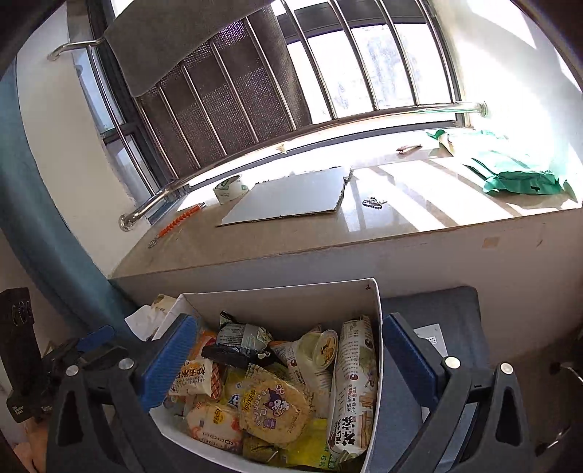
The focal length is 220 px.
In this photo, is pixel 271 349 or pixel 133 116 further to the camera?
pixel 133 116

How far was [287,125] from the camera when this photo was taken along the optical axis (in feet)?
1.999

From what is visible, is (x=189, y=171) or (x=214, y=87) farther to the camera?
(x=189, y=171)

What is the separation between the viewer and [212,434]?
0.196 m

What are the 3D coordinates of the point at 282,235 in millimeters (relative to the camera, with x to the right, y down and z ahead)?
(-7, -25, 358)

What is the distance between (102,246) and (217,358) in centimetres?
62.5

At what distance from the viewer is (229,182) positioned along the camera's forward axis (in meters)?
0.605

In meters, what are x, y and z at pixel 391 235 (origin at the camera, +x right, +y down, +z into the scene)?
(0.134, -0.021, 0.268)

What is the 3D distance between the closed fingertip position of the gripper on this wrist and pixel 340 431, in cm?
11.7

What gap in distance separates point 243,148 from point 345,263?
57.1 cm

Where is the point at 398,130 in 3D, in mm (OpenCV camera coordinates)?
(379, -415, 619)

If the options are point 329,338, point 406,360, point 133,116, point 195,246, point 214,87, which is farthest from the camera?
point 133,116

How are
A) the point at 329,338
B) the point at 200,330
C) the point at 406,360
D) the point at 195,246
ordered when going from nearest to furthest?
the point at 406,360
the point at 329,338
the point at 200,330
the point at 195,246

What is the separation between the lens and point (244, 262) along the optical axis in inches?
13.66

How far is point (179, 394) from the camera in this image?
0.219 m

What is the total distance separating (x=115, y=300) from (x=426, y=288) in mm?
764

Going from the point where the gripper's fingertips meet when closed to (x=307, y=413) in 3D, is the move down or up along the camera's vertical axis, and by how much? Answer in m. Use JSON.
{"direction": "down", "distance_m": 0.130}

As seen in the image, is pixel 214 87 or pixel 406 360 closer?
pixel 406 360

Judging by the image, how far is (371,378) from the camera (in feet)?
0.571

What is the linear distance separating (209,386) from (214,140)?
0.727 meters

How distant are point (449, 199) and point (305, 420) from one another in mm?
357

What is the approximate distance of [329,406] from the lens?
19.0cm

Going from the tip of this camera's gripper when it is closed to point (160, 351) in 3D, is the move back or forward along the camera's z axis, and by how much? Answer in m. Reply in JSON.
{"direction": "back", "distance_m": 0.056}

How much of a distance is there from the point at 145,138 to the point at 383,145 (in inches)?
36.64

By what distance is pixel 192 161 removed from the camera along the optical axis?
74.7cm

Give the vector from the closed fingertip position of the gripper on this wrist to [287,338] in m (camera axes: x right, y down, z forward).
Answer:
(-0.001, 0.097, 0.194)

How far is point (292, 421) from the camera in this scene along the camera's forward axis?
184 millimetres
